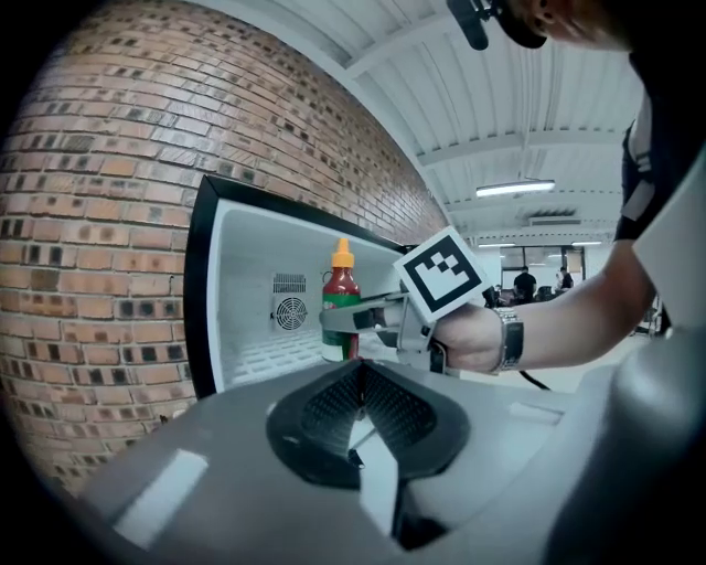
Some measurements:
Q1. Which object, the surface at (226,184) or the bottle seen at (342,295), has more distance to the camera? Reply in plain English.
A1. The farther one is the bottle seen at (342,295).

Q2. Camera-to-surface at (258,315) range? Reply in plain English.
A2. Close to 338 mm.

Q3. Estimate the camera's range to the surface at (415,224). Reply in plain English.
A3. Maybe 1550 mm.

